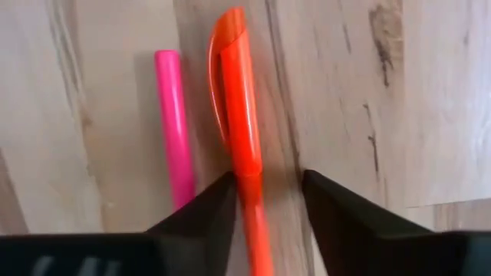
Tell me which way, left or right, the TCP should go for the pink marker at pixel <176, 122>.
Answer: left
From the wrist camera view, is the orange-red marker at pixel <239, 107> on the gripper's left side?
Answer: Yes
